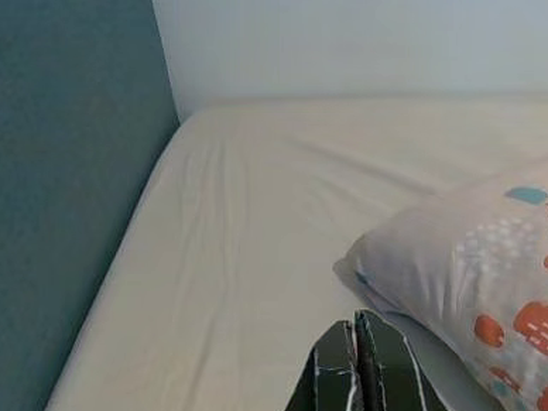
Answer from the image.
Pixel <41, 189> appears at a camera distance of 53 cm.
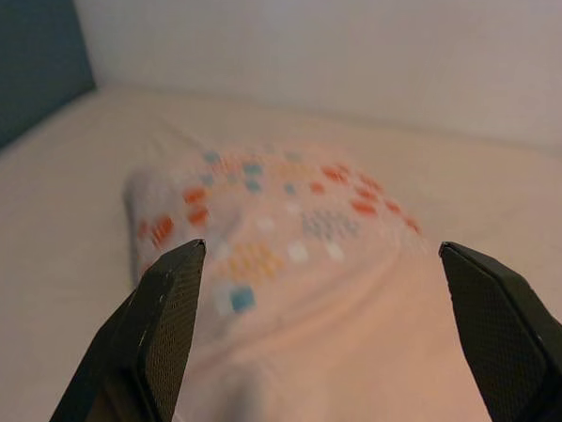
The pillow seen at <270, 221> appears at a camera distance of 41 cm.
